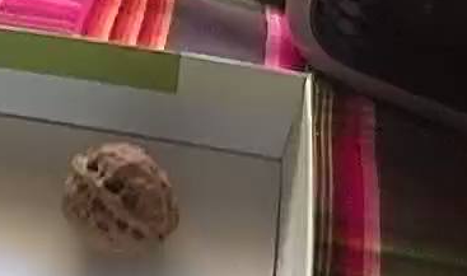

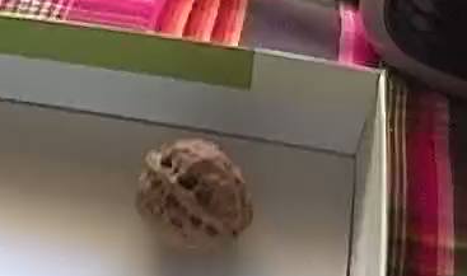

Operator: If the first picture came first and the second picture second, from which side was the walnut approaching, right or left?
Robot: left
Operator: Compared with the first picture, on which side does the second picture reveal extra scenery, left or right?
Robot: left
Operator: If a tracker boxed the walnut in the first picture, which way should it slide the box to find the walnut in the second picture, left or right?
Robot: right
